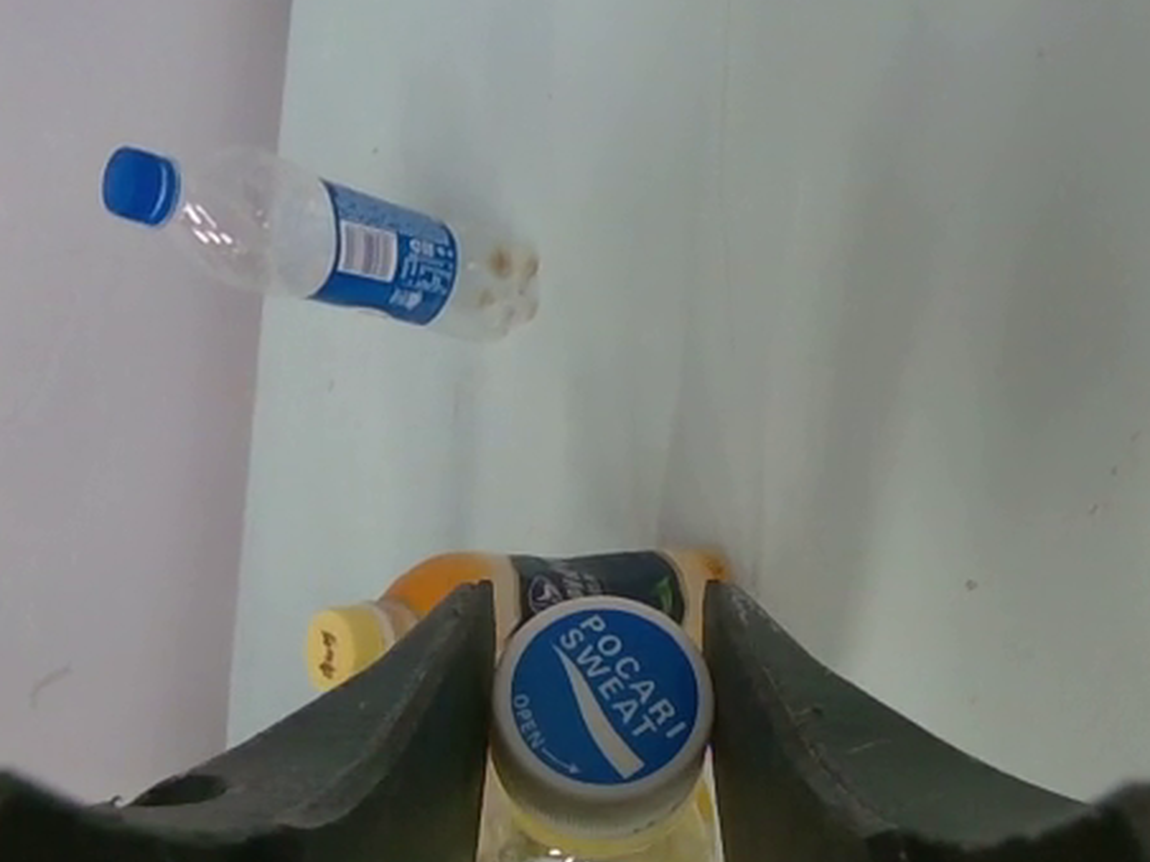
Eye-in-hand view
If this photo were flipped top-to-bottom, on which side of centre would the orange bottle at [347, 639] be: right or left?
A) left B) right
A)
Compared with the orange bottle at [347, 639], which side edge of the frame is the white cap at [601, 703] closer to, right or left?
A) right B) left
A)
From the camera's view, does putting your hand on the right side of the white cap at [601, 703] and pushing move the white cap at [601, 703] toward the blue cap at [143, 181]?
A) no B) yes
B)
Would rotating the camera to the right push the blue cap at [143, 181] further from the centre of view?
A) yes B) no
A)
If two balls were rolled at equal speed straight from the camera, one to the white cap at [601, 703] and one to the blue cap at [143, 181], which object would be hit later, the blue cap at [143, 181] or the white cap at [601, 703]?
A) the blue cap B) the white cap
A)
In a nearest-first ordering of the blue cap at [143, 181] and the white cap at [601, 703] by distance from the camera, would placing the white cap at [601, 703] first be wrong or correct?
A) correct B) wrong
A)
